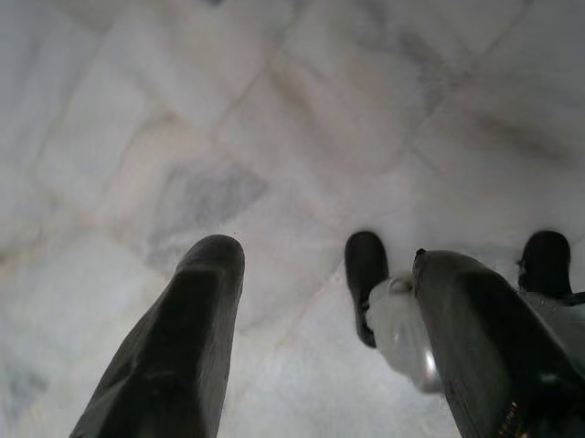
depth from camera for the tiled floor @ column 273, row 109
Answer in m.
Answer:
about 0.66 m
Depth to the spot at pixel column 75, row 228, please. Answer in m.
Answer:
about 0.71 m
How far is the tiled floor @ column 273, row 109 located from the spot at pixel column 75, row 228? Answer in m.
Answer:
about 0.43 m
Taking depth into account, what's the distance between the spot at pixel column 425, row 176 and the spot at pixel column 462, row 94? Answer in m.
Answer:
about 0.15 m
